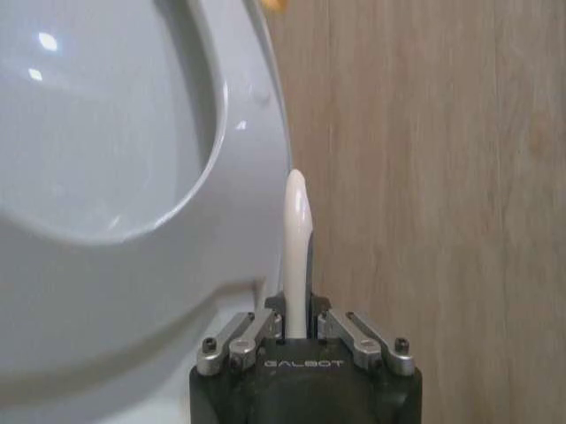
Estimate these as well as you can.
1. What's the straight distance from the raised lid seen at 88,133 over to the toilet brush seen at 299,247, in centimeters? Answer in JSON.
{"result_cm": 21.7}
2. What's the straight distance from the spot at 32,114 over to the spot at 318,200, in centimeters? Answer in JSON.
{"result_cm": 51.8}
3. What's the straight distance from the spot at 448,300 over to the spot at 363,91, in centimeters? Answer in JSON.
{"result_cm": 34.7}
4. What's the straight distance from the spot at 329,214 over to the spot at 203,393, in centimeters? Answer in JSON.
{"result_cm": 55.3}
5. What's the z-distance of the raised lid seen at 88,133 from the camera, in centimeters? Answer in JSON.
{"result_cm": 26.2}
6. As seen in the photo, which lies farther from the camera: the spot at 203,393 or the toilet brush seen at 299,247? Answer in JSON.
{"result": "toilet brush seen at 299,247"}
